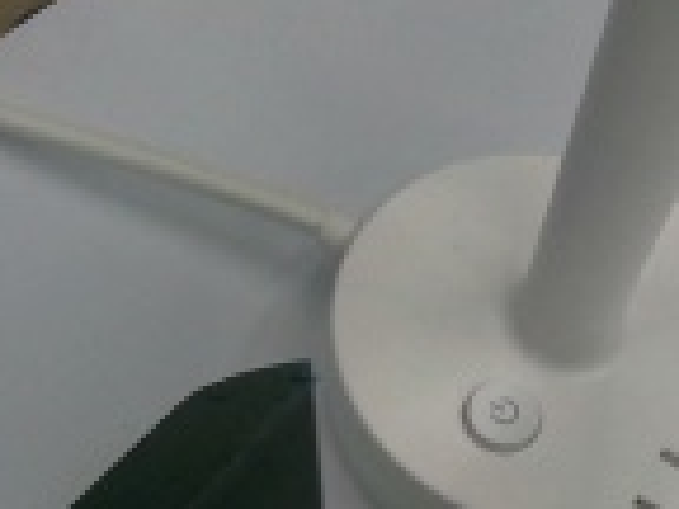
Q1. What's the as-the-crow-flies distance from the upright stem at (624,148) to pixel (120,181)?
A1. Approx. 15.4 cm.

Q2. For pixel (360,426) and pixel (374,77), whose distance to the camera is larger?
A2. Pixel (374,77).

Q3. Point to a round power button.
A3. (502,417)

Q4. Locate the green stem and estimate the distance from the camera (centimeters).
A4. Not in the image.

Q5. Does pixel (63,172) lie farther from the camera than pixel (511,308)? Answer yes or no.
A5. Yes.

